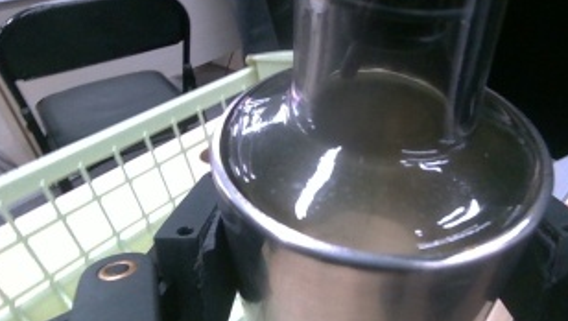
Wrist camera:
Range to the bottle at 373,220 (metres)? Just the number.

0.055

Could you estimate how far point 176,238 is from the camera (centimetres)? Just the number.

7.3

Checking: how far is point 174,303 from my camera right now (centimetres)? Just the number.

7.5

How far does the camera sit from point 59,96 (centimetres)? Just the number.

131.6

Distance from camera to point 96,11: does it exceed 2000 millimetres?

No

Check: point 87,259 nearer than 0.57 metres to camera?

Yes

